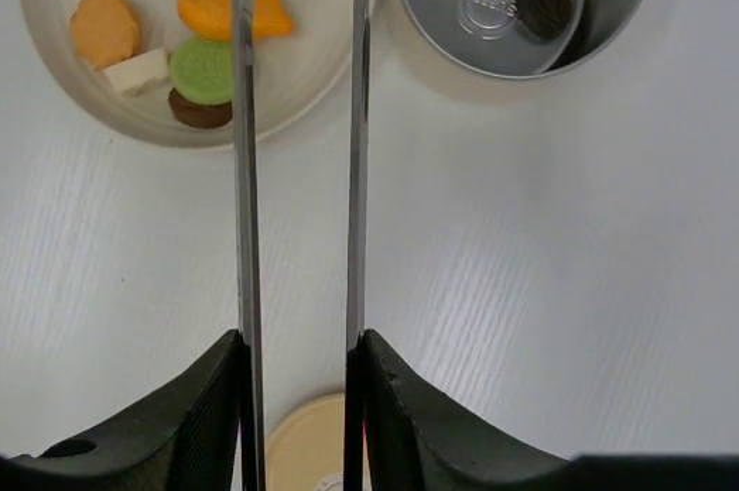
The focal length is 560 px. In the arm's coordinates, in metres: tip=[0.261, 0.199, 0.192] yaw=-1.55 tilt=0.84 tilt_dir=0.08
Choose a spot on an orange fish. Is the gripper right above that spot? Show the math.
Orange fish: pixel (205, 2)
Spot straight below the gripper: (323, 285)
Offset right in the image: about -0.063 m
Offset up in the image: about 0.154 m
Image right, in the arm's axes = (cos(yaw), sin(yaw)) = (cos(-1.55), sin(-1.55)) = (0.021, -1.000)
Image up, in the arm's axes = (-sin(yaw), cos(yaw)) = (1.000, 0.021)
Move = offset right * image right + offset up * image up = -0.063 * (0.021, -1.000) + 0.154 * (1.000, 0.021) = (0.153, 0.066) m
Target = tip + move = (0.261, 0.199) + (0.153, 0.066) = (0.414, 0.265) m
Length of the move = sqrt(0.153^2 + 0.066^2) = 0.167 m
Lined up (within 0.02 m)? 0.167 >= 0.02, so no
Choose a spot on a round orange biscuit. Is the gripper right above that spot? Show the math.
Round orange biscuit: pixel (105, 27)
Spot straight below the gripper: (323, 285)
Offset right in the image: about -0.120 m
Offset up in the image: about 0.144 m
Image right, in the arm's axes = (cos(yaw), sin(yaw)) = (cos(-1.55), sin(-1.55)) = (0.021, -1.000)
Image up, in the arm's axes = (-sin(yaw), cos(yaw)) = (1.000, 0.021)
Move = offset right * image right + offset up * image up = -0.120 * (0.021, -1.000) + 0.144 * (1.000, 0.021) = (0.141, 0.123) m
Target = tip + move = (0.261, 0.199) + (0.141, 0.123) = (0.402, 0.322) m
Length of the move = sqrt(0.141^2 + 0.123^2) = 0.187 m
Lined up (within 0.02 m)? 0.187 >= 0.02, so no
